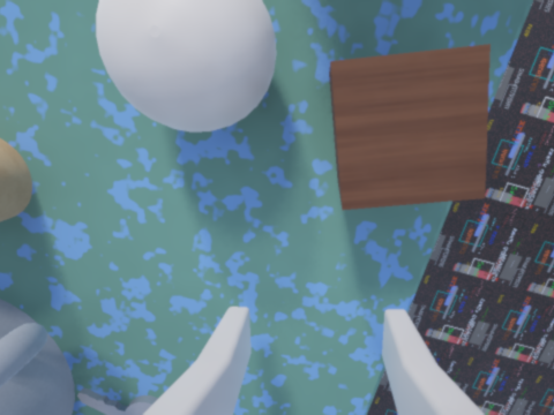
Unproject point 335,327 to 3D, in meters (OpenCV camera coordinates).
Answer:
(0.023, 0.047, 0.138)

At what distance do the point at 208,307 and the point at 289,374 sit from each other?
43 mm

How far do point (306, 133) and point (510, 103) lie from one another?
3.256 ft

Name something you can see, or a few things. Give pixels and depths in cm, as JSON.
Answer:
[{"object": "cube", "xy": [411, 127], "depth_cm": 8.1}, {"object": "ball", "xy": [188, 58], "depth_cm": 7.7}, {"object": "key", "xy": [114, 405], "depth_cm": 15.8}]

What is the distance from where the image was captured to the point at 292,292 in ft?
0.445

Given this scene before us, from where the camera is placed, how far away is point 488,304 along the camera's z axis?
3.393 feet

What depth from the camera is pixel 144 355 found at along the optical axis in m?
0.152

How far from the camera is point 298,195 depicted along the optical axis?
0.125 m

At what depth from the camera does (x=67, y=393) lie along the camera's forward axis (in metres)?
0.157

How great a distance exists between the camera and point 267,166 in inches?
4.86

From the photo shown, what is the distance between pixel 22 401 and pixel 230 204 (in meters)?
0.101

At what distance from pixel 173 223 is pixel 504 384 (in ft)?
4.496

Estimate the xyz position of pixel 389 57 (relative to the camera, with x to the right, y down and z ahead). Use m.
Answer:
(0.025, -0.033, 0.077)

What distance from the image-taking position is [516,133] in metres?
0.891

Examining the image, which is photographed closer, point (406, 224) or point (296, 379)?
point (406, 224)

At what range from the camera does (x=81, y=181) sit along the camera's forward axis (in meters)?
0.134
